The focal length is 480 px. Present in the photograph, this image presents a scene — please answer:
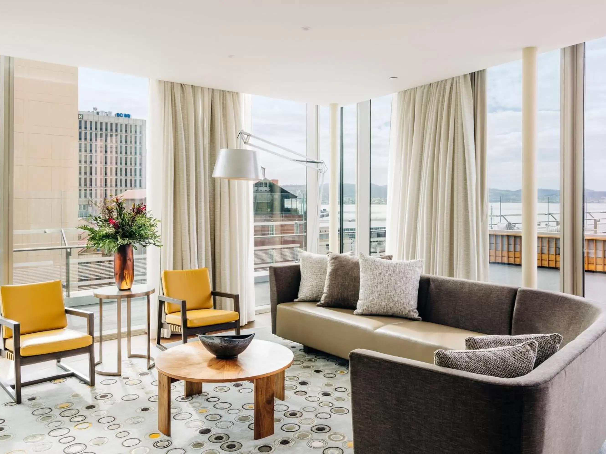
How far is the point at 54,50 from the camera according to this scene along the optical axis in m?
3.76

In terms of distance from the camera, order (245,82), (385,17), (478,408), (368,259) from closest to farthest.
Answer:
(478,408) < (385,17) < (368,259) < (245,82)

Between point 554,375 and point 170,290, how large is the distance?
130 inches

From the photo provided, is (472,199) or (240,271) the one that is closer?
(472,199)

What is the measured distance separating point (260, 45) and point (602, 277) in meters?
3.21

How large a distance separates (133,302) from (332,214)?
2.51 metres

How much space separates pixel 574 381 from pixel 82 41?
373cm

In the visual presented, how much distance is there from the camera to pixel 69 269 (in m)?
4.55

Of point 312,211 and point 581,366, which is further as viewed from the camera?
point 312,211

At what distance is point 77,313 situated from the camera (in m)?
3.57

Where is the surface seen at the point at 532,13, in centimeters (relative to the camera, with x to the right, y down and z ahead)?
(146, -136, 302)

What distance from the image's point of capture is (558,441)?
1.68 meters

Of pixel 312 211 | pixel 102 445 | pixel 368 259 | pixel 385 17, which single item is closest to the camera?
pixel 102 445

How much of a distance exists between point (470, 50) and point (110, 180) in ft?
11.5

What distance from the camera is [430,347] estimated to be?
3.11m

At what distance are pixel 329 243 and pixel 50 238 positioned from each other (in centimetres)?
309

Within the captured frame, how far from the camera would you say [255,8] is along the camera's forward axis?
117 inches

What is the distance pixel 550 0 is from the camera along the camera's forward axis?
9.26 ft

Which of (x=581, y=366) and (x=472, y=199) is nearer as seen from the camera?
(x=581, y=366)

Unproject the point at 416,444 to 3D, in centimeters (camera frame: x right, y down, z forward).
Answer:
(41, 79, 171)

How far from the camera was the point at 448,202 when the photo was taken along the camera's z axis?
458 cm

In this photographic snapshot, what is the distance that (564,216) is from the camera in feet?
12.6

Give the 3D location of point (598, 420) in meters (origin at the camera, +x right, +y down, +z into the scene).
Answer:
(1.32, 0.87, 2.13)
